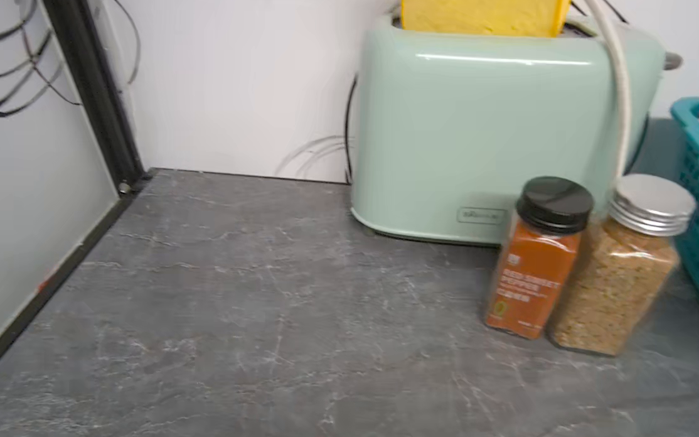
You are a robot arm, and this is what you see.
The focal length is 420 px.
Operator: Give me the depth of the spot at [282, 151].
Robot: Looks like 50.4 cm.
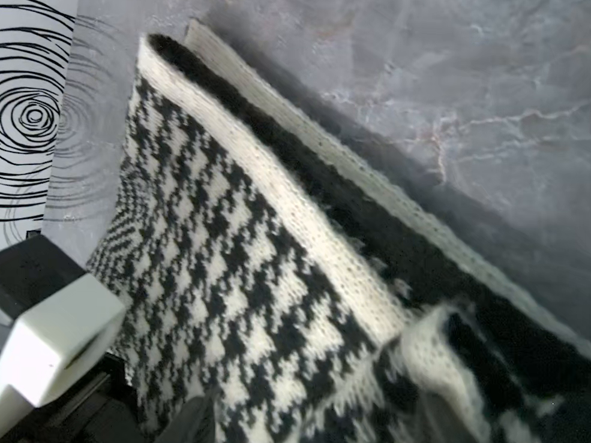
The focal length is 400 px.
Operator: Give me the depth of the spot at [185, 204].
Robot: Looks like 20.8 cm.
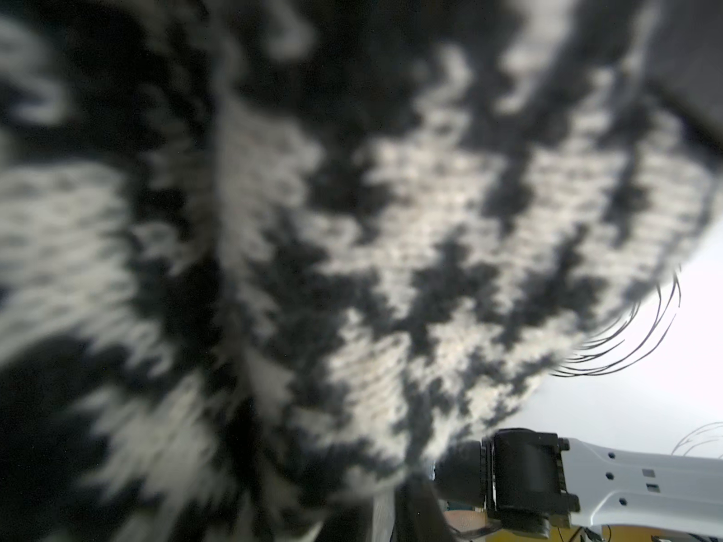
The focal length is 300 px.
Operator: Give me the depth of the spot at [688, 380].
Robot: Looks like 49.9 cm.
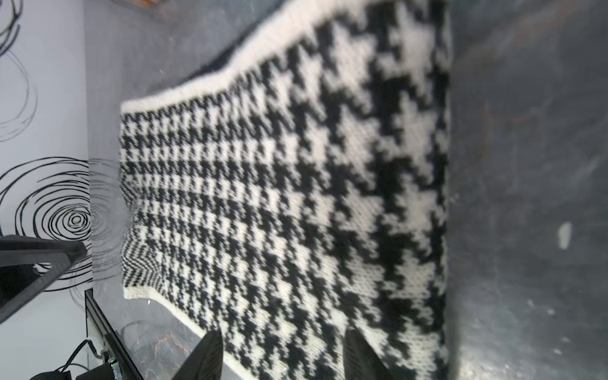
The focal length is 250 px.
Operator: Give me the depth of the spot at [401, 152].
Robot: Looks like 10.8 cm.
